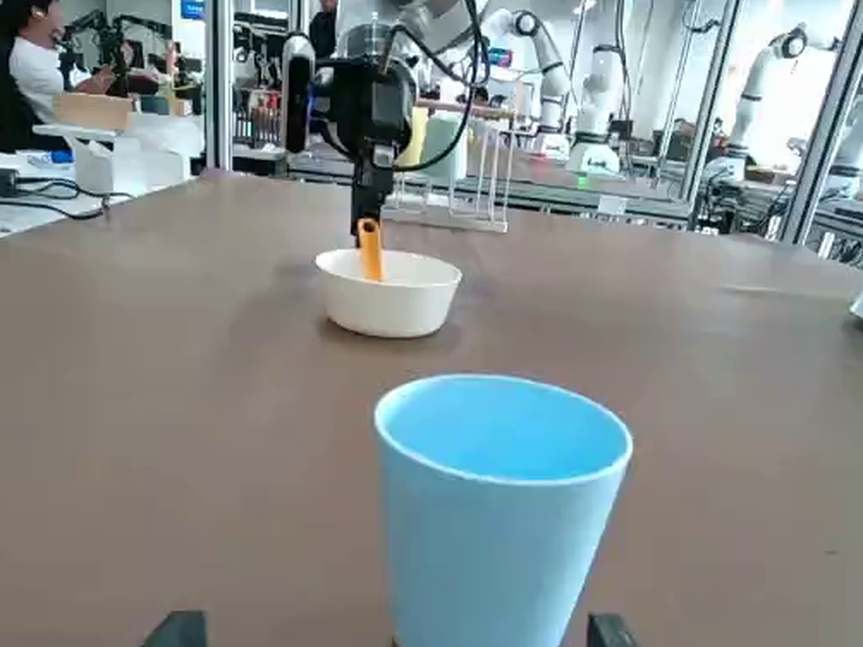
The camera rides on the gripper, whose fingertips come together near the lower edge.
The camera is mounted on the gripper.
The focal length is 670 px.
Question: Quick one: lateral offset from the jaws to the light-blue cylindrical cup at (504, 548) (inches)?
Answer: Something like 1.0 inches right.

